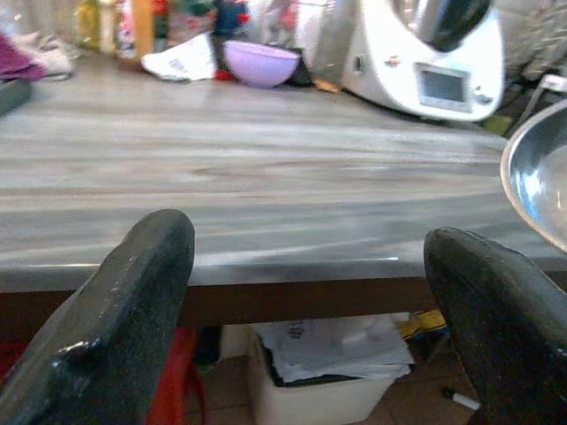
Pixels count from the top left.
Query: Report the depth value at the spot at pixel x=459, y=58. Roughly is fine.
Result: Approximately 67 centimetres
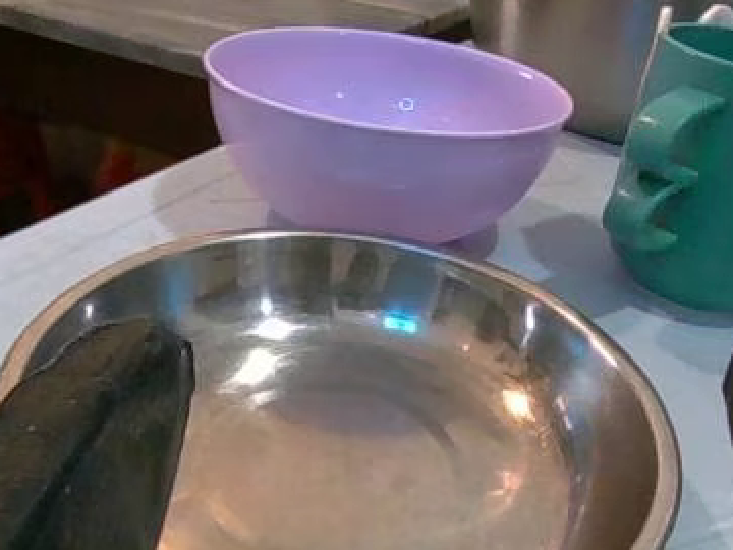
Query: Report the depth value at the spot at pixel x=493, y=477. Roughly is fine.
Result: Approximately 21 centimetres
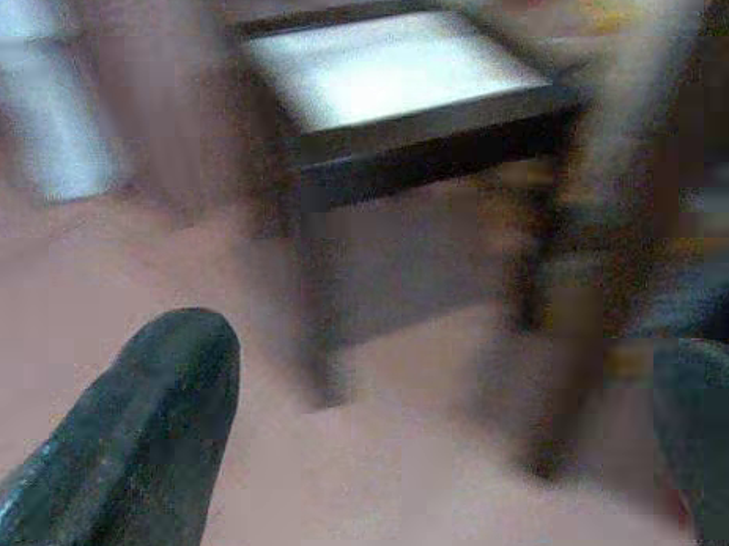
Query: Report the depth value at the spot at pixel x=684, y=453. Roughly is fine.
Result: Approximately 9 centimetres
